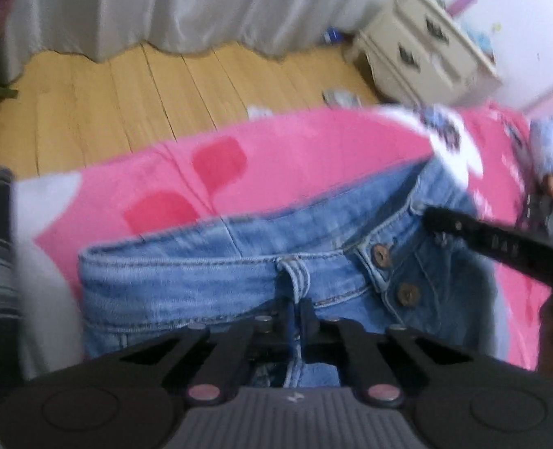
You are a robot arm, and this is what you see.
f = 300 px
Question: How far back from the lens is the jeans @ x=210, y=279?
Answer: 5.4 inches

Question: What's the z-distance of pixel x=518, y=148 from the camera?
Answer: 25.7 inches

Question: Which of the two, pixel x=58, y=292 or pixel x=404, y=8, is further from the camera?
Answer: pixel x=404, y=8

